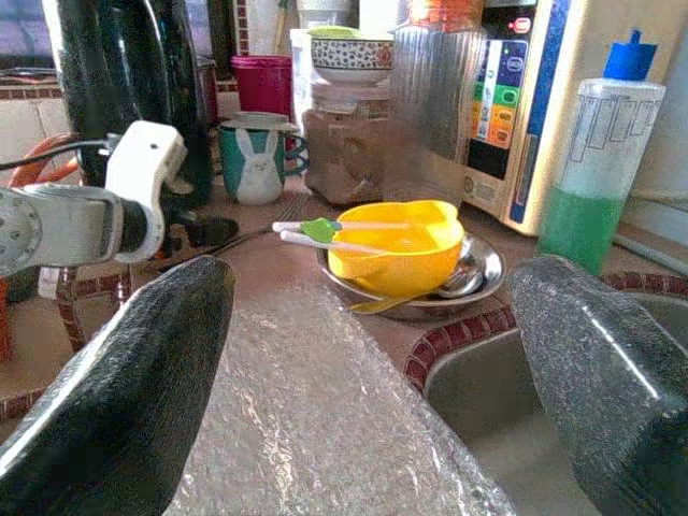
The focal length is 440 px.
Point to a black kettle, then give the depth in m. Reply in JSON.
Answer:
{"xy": [139, 87], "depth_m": 0.440}

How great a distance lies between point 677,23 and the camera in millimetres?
398

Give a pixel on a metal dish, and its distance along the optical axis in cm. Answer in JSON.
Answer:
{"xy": [467, 282], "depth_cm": 35.8}

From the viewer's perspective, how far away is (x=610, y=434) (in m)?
0.064

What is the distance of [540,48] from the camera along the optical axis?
38.1cm

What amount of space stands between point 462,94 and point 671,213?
26.7cm

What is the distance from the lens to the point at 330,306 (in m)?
0.323

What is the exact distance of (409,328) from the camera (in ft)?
1.072

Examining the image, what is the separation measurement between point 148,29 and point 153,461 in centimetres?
46.8

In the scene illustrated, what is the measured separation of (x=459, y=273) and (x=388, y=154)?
0.648 feet

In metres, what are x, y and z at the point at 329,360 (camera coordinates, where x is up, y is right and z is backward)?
(-0.068, -0.008, -0.269)

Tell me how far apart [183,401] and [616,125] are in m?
0.375

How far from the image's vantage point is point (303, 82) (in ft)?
1.920

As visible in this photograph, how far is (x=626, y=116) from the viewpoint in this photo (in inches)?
12.87

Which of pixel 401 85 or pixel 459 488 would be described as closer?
pixel 459 488

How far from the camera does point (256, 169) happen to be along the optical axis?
0.511m

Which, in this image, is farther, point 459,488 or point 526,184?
point 526,184

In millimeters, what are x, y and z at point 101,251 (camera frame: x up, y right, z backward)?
(1, -170, -302)

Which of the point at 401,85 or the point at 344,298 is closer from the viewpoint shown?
the point at 344,298
